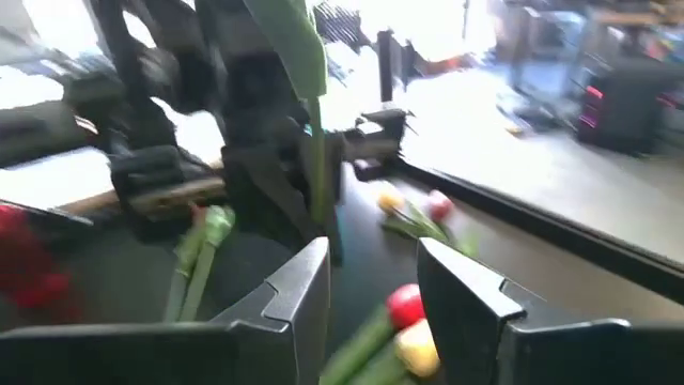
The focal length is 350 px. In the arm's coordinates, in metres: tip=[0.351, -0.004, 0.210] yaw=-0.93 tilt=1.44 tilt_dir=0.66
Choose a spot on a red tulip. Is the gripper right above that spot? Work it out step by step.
Red tulip: at (404, 303)
Spot straight below the gripper: below the image
Offset right in the image ≈ 0.022 m
Offset up in the image ≈ 0.156 m
Image right, in the arm's axes = (cos(yaw), sin(yaw)) = (cos(-0.93), sin(-0.93)) = (0.598, -0.802)
Image up, in the arm's axes = (-sin(yaw), cos(yaw)) = (0.802, 0.598)
Move = offset right × image right + offset up × image up = 0.022 × (0.598, -0.802) + 0.156 × (0.802, 0.598) = (0.138, 0.076) m
Target = tip + move = (0.351, -0.004) + (0.138, 0.076) = (0.489, 0.072) m
Length of the move = √(0.138² + 0.076²) = 0.158 m
Lined up (within 0.02 m)? 0.158 ≥ 0.02, so no
